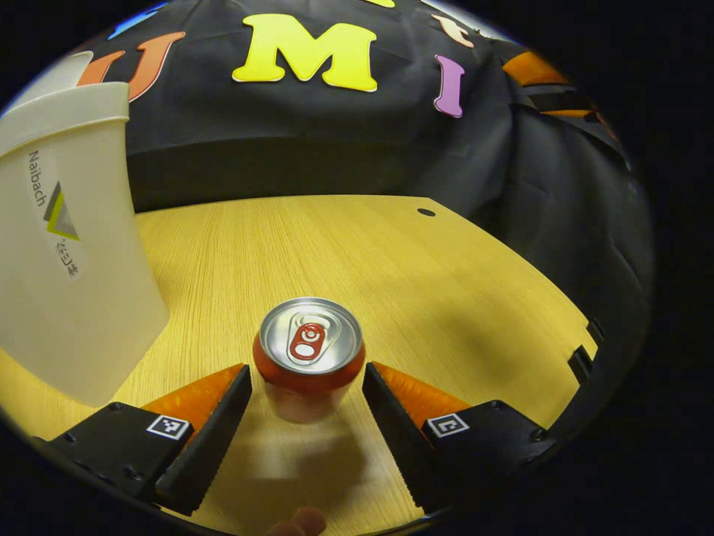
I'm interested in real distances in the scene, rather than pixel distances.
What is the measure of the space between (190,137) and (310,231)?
34.5cm

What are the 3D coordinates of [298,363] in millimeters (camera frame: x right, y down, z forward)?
(-25, 49, 97)

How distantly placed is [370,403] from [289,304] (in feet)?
0.278

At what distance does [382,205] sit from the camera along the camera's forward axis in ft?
1.891

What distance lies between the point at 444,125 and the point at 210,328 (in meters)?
0.773

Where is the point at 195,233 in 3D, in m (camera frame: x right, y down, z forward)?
(-0.285, -0.074, 0.353)

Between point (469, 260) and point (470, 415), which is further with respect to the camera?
point (469, 260)

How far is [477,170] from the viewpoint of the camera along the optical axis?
0.719 meters

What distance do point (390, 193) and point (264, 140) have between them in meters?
0.386

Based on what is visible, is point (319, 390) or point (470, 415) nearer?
point (470, 415)

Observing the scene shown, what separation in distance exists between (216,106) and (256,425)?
1.896 feet

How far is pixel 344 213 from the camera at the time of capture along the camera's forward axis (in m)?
0.495

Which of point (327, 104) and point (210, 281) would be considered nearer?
point (210, 281)

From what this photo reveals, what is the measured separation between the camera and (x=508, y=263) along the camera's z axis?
16.59 inches

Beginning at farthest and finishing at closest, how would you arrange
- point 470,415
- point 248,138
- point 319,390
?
point 248,138 → point 319,390 → point 470,415

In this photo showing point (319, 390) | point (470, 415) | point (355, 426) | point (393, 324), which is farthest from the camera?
point (393, 324)

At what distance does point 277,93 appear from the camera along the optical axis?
0.349 m

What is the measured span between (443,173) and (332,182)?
0.372 m

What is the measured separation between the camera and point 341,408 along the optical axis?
16.3cm

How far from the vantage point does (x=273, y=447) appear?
121mm

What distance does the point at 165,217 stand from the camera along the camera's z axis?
1.272ft

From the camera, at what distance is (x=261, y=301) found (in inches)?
9.90

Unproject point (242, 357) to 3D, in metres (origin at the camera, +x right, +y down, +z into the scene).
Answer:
(-0.101, 0.095, 0.186)
